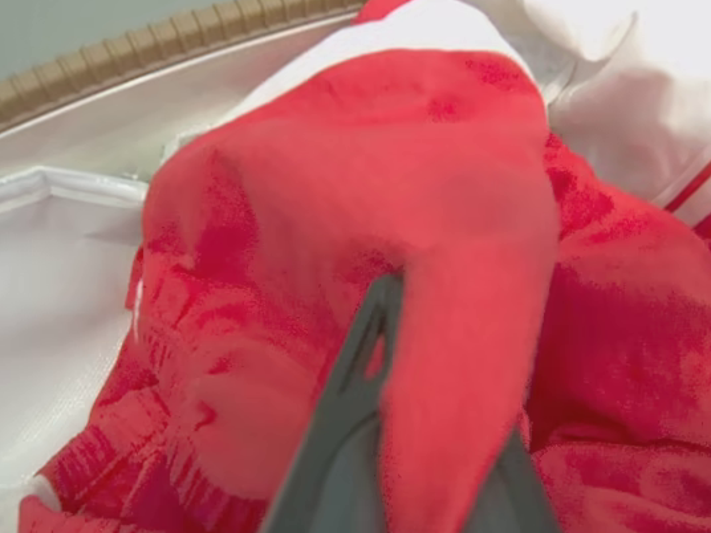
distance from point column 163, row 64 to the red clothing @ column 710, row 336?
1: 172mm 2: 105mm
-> 1
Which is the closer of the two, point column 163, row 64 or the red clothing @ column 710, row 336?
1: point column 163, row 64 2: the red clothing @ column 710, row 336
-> 2
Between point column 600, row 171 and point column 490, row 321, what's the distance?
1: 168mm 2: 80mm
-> 1
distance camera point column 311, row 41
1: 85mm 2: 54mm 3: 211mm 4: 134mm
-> 3
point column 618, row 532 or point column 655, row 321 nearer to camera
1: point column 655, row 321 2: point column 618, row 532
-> 2
